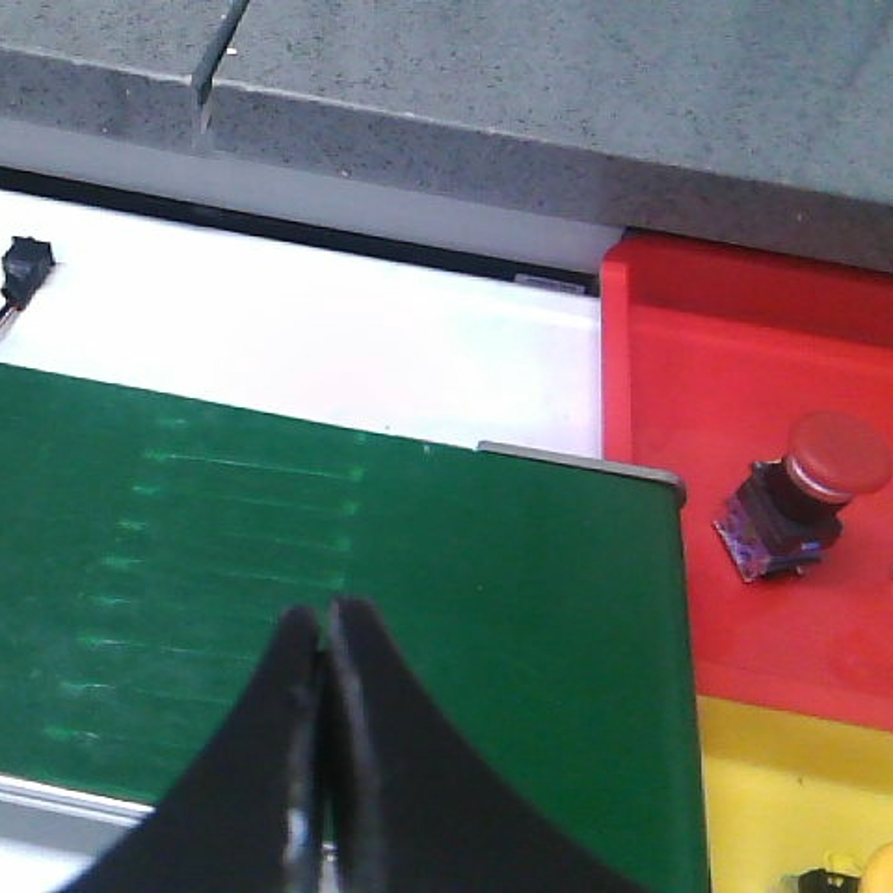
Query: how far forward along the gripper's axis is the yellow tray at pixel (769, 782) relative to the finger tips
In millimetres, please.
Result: about 174 millimetres
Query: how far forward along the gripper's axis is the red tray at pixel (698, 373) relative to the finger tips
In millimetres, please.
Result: about 349 millimetres
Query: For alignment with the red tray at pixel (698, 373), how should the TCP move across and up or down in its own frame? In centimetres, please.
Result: 19.4 centimetres to the right and 6.9 centimetres down
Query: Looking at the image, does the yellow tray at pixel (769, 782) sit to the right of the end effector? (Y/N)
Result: Y
